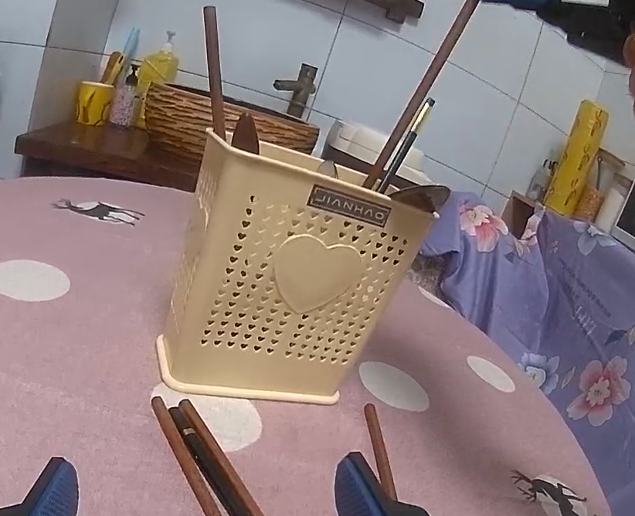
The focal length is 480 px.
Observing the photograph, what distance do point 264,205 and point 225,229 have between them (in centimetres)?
2.4

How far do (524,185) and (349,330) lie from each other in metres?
1.366

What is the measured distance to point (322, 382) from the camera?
32.8 centimetres

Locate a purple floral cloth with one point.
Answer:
(631, 378)

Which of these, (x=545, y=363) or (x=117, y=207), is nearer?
(x=117, y=207)

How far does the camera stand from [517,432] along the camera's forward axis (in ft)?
1.370

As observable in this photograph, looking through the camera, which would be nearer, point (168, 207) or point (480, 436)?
point (480, 436)

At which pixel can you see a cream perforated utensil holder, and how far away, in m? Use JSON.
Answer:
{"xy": [283, 277], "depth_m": 0.273}

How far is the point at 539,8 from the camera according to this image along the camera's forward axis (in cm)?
26.0

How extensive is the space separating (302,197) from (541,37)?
146.0 cm

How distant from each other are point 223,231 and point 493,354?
1.529 feet

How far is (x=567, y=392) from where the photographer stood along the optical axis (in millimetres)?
923

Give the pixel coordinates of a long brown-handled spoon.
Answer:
[418, 91]

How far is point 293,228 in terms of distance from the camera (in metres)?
0.261

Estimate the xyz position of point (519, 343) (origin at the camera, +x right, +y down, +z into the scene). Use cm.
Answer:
(48.9, 17.9, 104.7)

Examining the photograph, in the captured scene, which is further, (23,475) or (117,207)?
(117,207)

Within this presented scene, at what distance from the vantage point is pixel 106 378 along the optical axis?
26.2 centimetres

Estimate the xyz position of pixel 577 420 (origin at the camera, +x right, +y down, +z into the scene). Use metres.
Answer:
(0.564, 0.301, 0.846)

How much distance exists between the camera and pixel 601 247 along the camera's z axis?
1.031 m

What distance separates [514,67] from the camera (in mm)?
1318
